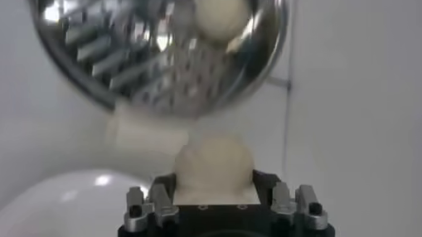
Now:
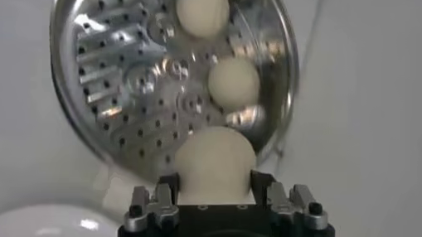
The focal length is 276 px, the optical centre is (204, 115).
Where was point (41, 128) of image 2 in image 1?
[48, 104]
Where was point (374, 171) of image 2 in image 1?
[385, 75]
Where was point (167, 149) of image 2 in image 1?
[169, 92]
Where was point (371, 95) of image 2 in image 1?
[370, 1]
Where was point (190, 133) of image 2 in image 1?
[188, 72]
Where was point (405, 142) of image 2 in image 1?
[412, 37]
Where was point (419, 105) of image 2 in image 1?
out of view
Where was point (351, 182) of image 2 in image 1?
[364, 93]
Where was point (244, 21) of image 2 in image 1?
out of view
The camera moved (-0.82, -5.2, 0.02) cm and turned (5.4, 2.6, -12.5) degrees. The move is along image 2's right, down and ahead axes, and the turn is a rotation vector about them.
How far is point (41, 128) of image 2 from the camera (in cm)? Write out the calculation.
Match in image 1: (48, 104)
Lens distortion: small
With the camera's turn undone = (48, 104) rotated by (-5.4, -2.6, 12.5) degrees = (35, 94)
Shift in y = 94 - 128 = -34 px
Pixels from centre = 94 - 115 = -21 px
Depth = (focal length * move down - pixels from centre * move ahead) / shift = (276 * (-5.2) - (-21) * 0.02) / (-34) = (-1435.2 - (-0.42)) / (-34) = -1434.78 / (-34) = 42.2 cm
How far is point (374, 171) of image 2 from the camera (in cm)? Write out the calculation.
Match in image 1: (385, 75)
Lens distortion: small
With the camera's turn undone = (385, 75) rotated by (-5.4, -2.6, 12.5) degrees = (369, 139)
Shift in y = 139 - 171 = -32 px
Pixels from centre = 139 - 115 = 24 px
Depth = (focal length * move down - pixels from centre * move ahead) / shift = (276 * (-5.2) - 24 * 0.02) / (-32) = (-1435.2 - 0.48) / (-32) = -1435.68 / (-32) = 44.9 cm
